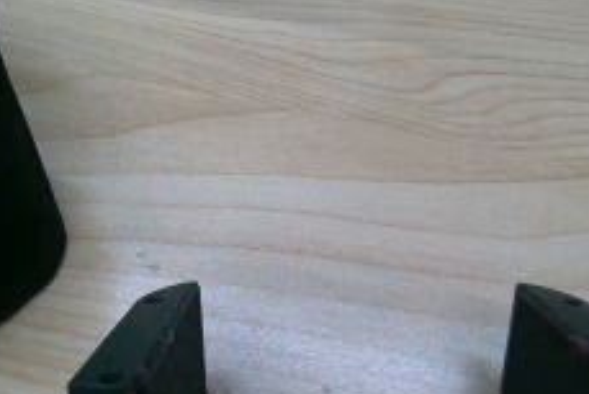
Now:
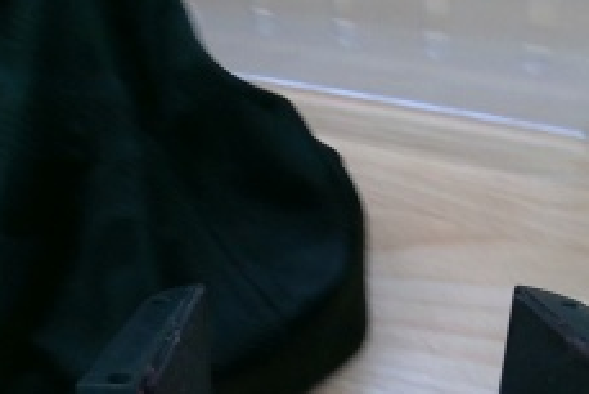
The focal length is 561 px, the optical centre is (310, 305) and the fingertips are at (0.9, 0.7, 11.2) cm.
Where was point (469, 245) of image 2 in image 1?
[223, 122]
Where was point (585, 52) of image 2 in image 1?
out of view
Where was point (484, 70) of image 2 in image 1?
out of view
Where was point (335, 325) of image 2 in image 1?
out of view
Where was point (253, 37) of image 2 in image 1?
out of view
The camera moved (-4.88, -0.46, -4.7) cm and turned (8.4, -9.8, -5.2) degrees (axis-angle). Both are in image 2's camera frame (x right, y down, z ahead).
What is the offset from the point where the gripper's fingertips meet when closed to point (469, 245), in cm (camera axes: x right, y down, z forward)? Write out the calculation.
Same point in image 1: (223, 122)
Lens distortion: small
With the camera's turn undone = (223, 122) rotated by (-8.4, 9.8, 5.2) degrees = (334, 208)
Parallax in x = 334 − 469 = -135 px
Pixels from centre = 334 − 310 = 24 px
Depth = (focal length × move right − pixels from centre × move ahead) / parallax = (561 × (-4.88) − 24 × (-4.7)) / (-135) = (-2737.68 − (-112.8)) / (-135) = -2624.88 / (-135) = 19.4 cm
Right of the camera = (x − centre x) × depth / focal length = (469 − 310) × 19.4 / 561 = 5.5 cm
Down from the camera = (y − centre y) × depth / focal length = (245 − 305) × 19.4 / 561 = -2.1 cm
Offset = (right, down, depth) − fingertips = (5.5, -2.1, 19.4) − (0.9, 0.7, 11.2) = (4.6, -2.8, 8.2) cm
Would the fingertips close on that exact spot? no
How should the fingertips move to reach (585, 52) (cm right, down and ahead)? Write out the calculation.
Same point in image 1: out of view, so can't triangulate
Depth ≈ 19.7 cm
Right of the camera ≈ 9.8 cm
Down from the camera ≈ -9.0 cm
Offset = (right, down, depth) − fingertips = (9.8, -9.0, 19.7) − (0.9, 0.7, 11.2) = (8.9, -9.7, 8.5) cm
Would the fingertips close on that exact spot? no
